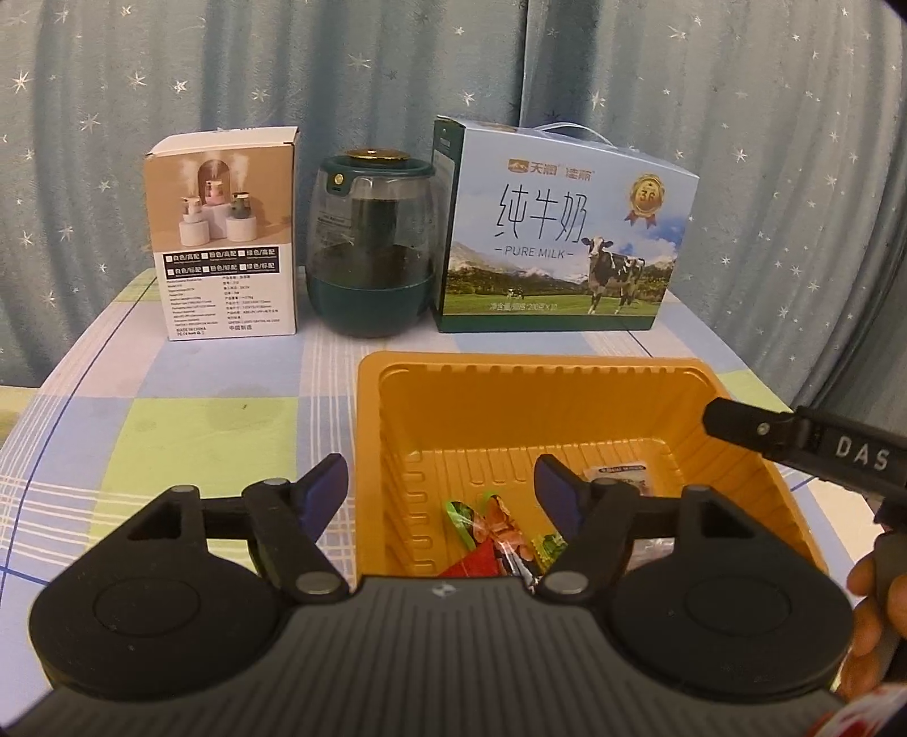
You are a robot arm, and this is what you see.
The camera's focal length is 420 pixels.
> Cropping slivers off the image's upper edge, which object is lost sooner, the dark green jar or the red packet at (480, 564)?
the dark green jar
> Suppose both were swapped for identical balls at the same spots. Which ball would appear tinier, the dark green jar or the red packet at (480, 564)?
the dark green jar
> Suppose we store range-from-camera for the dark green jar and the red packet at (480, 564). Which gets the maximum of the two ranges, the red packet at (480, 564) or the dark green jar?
the dark green jar
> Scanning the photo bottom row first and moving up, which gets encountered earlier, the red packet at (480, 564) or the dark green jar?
the red packet
